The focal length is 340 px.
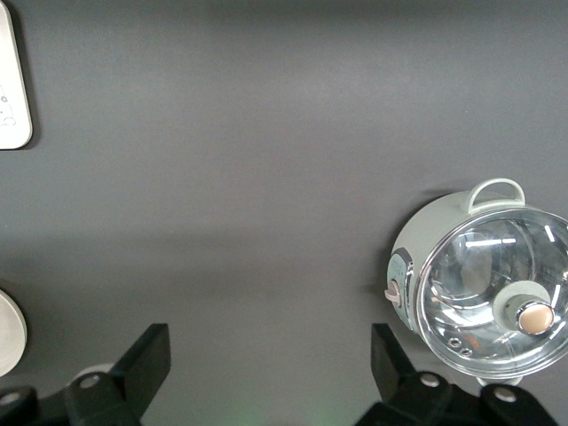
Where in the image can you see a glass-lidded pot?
[483, 284]

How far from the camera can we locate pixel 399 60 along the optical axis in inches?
19.69

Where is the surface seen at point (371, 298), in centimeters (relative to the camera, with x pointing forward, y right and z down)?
(58.5, 14.5, 14.4)

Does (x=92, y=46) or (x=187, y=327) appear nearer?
(x=92, y=46)

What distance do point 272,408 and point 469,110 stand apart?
615mm

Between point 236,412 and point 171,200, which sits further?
point 236,412

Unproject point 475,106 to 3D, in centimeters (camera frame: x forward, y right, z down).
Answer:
(51.3, 28.5, -16.2)

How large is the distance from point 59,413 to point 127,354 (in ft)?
0.088

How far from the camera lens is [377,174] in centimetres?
53.8

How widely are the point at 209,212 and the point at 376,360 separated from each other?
45.1cm

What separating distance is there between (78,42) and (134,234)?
300 mm

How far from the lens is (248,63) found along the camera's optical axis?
1.653ft

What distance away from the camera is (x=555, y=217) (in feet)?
1.436

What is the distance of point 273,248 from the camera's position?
0.568 m

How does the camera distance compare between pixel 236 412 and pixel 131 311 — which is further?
pixel 236 412

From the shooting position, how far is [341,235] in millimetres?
561

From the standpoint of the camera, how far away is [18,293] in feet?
1.945

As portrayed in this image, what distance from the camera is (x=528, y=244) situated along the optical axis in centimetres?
47.8
